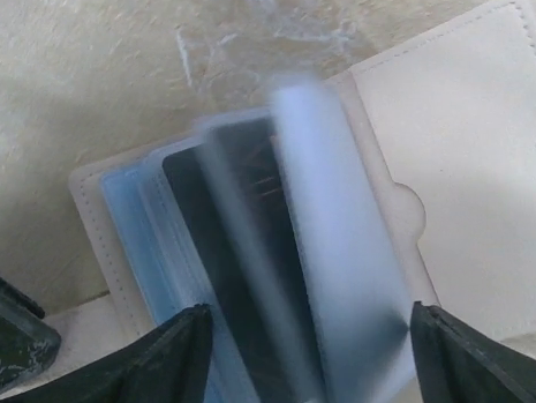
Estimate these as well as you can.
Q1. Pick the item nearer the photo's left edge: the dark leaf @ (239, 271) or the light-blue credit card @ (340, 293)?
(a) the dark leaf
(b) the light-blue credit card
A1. (a)

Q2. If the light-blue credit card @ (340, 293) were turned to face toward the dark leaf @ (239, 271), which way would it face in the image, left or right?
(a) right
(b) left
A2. (b)

